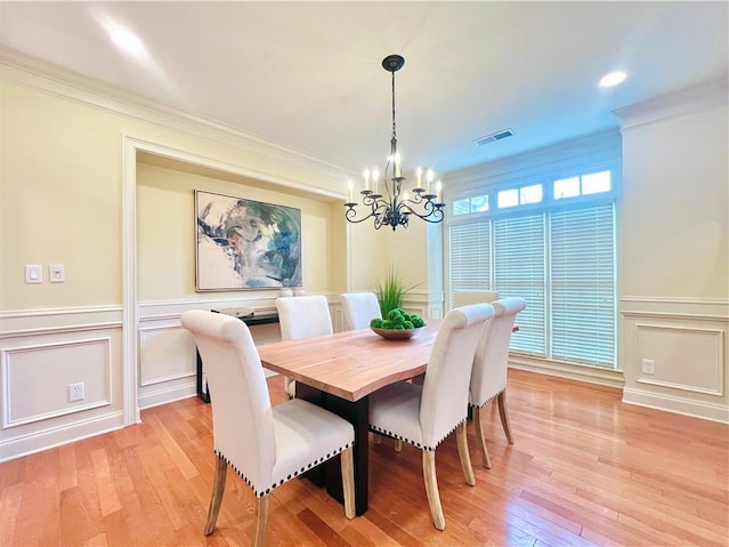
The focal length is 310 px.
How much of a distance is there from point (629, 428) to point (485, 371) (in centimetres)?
140

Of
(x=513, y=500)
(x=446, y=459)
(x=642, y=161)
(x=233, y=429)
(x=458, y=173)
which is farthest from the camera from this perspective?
(x=458, y=173)

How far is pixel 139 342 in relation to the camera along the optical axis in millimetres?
2778

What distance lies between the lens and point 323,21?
1.73 metres

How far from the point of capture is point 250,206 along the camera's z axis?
3455mm

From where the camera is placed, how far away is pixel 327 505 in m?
1.59

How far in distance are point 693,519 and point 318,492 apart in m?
1.80

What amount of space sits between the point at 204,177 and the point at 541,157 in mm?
3672

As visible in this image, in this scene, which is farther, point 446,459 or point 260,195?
point 260,195

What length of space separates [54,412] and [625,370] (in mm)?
4561

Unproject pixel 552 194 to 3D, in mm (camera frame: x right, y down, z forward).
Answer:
(2115, -885, 3531)

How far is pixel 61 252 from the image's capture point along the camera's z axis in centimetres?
218

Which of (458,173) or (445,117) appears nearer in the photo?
(445,117)

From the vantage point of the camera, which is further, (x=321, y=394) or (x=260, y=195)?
(x=260, y=195)

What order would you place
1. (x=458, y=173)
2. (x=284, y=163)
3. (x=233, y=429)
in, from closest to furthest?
1. (x=233, y=429)
2. (x=284, y=163)
3. (x=458, y=173)

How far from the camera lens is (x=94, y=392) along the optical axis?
232cm

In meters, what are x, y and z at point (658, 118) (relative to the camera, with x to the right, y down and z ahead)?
(2.46, -1.30, 2.63)

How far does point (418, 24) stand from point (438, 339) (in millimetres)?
1727

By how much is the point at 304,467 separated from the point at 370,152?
10.3ft

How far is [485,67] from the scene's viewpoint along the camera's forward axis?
213 cm

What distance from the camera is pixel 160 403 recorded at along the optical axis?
2851 mm

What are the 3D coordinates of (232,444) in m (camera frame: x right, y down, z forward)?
(-0.55, 0.72, 1.31)

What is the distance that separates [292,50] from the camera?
195 cm
